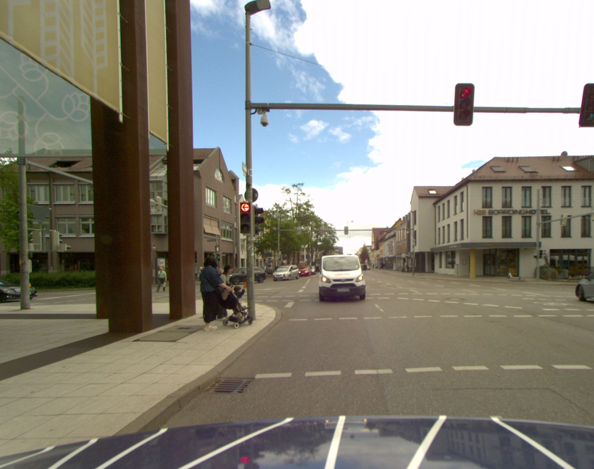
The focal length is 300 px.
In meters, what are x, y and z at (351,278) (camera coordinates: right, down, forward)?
(2.39, 1.90, 12.36)

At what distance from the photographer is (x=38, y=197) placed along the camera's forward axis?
37484 millimetres

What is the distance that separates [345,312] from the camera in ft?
31.2

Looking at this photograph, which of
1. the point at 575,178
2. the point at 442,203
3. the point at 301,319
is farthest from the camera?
the point at 442,203

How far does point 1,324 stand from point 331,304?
9.68 metres

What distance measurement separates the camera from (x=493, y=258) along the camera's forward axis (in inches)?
1254

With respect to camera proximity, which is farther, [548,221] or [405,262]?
[405,262]

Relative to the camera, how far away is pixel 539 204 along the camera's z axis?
83.5 ft

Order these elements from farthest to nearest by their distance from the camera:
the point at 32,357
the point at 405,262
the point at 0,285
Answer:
the point at 405,262, the point at 0,285, the point at 32,357

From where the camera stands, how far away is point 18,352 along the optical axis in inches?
249

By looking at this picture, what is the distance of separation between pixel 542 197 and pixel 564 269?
308 inches

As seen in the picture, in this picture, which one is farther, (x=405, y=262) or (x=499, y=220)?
(x=405, y=262)

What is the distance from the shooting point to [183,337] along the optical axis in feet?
22.2

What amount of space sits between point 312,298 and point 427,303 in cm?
562

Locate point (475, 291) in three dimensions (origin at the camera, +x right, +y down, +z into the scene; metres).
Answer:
(10.16, 3.17, 15.17)

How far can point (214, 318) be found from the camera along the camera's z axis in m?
7.00

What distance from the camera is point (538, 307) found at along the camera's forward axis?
364 inches

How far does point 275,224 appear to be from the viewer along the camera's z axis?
41125 mm

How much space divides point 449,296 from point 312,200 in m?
48.4

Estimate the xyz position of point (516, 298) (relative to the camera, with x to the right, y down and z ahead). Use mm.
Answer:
(10234, 2916, 12173)

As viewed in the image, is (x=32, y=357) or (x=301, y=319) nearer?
(x=32, y=357)

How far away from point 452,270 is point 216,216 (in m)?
29.8

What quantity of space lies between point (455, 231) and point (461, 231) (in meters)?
2.01
